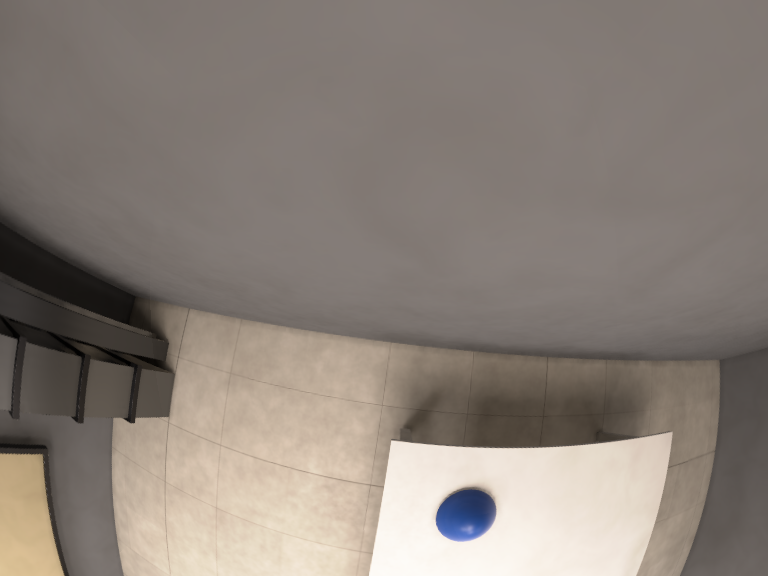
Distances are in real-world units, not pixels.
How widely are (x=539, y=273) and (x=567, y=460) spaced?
1118 mm

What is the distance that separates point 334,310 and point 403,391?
0.94 meters

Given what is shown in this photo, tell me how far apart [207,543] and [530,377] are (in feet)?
10.00

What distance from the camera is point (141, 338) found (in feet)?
5.96

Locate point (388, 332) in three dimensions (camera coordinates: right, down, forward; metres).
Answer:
(0.026, 0.257, 1.709)

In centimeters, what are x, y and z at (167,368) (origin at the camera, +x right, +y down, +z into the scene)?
(-191.9, 71.4, 208.8)

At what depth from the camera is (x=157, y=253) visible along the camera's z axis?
3.027ft

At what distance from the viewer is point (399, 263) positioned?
739 millimetres

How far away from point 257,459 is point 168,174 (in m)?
2.12

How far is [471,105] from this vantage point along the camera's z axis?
0.917 feet

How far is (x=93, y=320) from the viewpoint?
132.9 cm

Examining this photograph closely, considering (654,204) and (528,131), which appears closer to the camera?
(528,131)

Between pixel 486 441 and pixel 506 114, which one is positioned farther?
pixel 486 441

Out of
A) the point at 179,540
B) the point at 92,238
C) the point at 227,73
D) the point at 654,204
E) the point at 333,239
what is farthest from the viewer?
the point at 179,540

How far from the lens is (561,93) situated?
0.753 ft

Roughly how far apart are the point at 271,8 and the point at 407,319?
4.033 ft

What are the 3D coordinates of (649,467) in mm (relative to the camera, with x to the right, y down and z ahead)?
(1538, 1040, 1001)

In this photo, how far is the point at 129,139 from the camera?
1.124 ft

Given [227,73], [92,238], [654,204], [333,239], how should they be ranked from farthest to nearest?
[92,238] → [333,239] → [654,204] → [227,73]

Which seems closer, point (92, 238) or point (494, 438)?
point (92, 238)

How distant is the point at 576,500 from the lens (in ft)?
3.34

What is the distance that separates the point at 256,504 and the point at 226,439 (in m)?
0.57

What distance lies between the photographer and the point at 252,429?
1917 mm
